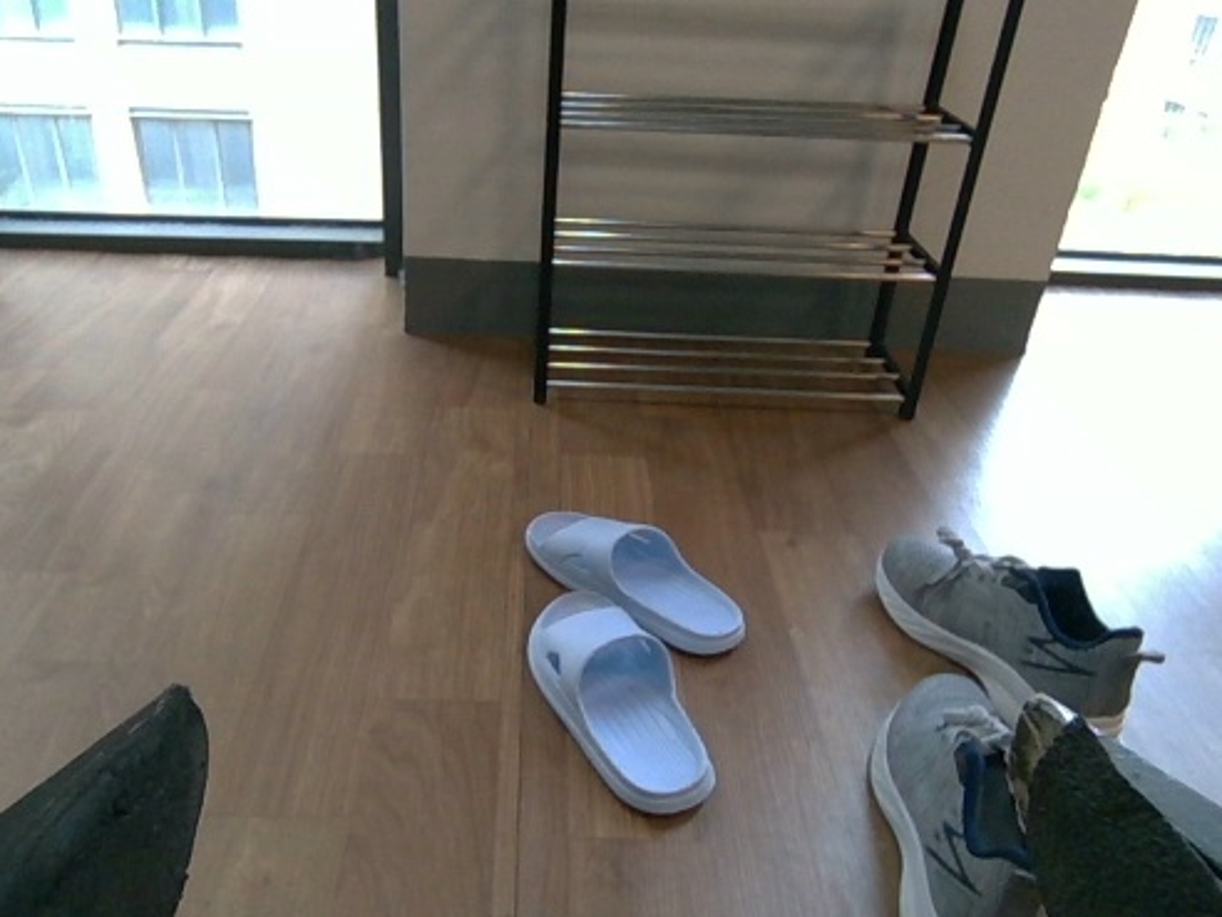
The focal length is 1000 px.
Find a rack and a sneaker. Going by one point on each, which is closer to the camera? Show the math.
Rack: at (579, 361), depth ≈ 142.0 cm
Sneaker: at (1017, 622), depth ≈ 81.5 cm
Comparison: 81.5 < 142.0
Answer: sneaker
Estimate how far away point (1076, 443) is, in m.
1.238
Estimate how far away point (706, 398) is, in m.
1.321
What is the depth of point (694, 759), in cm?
75.9
